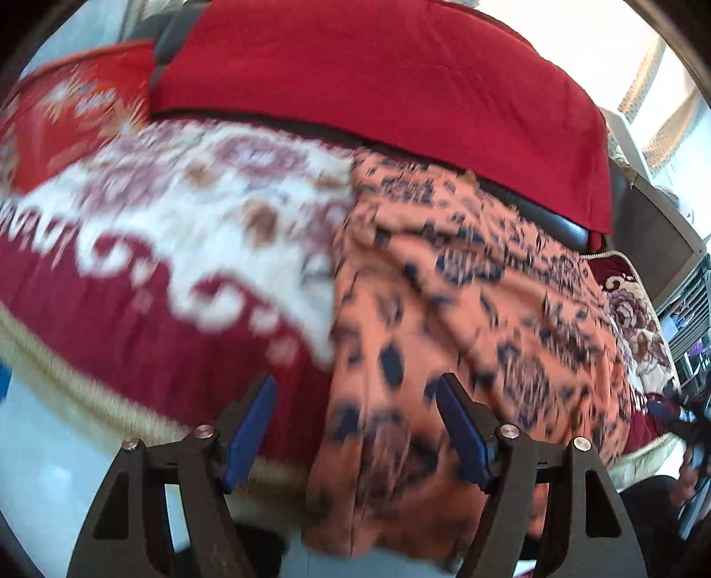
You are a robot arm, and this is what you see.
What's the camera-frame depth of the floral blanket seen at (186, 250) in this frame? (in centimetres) 16.4 cm
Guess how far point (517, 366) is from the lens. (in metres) 0.159 m
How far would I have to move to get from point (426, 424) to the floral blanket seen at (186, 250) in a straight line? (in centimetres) 19.0 cm
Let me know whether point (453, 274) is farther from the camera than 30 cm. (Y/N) N
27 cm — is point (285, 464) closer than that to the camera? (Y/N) Y
